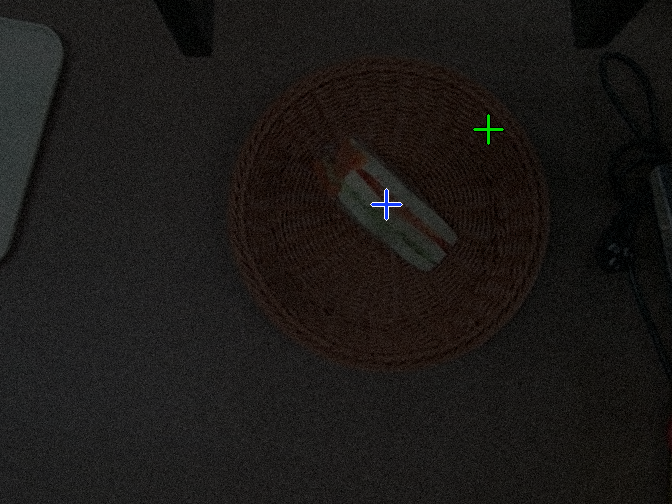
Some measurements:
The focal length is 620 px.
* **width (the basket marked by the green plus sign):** 11.6 in
